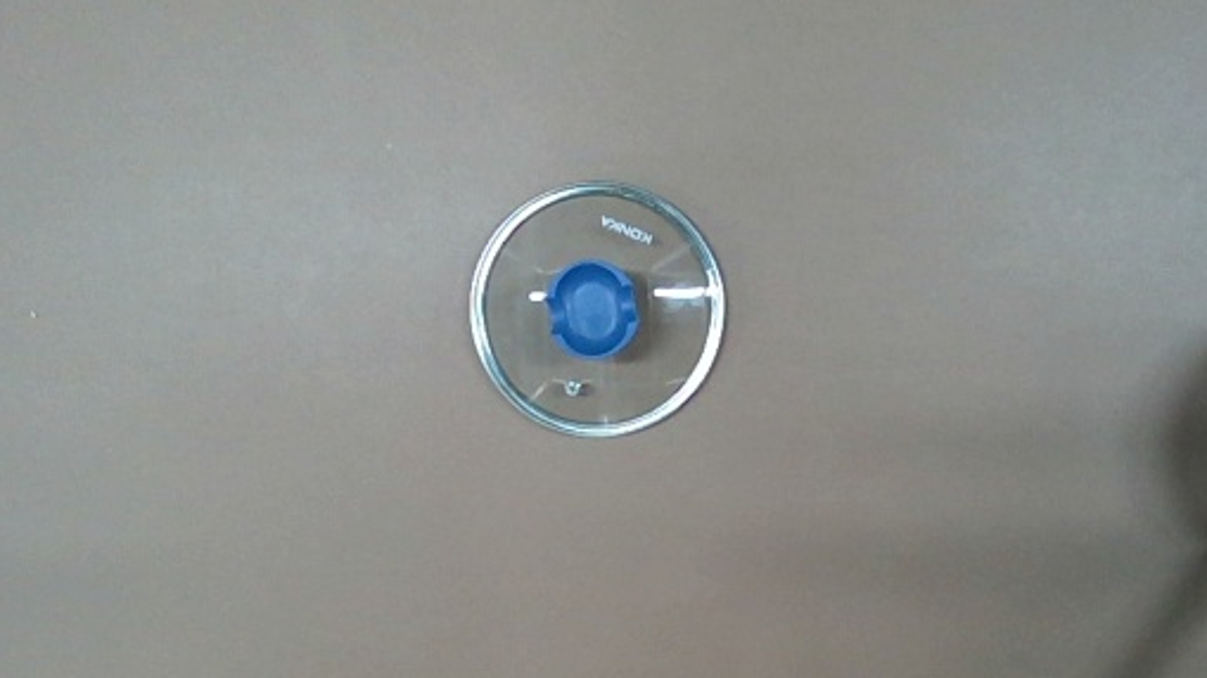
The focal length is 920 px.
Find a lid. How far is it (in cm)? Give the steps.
Position in the image: (596, 311)
Edges: (470, 309), (724, 309)
Span in pixels = 724 − 470 = 254 px
Physical span ≈ 17.5 cm
Distance from the camera = focal length × physical span / span in pixels = 920 × 17.5 / 254 = 63.4 cm
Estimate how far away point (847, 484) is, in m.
0.642
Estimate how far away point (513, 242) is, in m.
0.632
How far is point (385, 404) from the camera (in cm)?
65.4
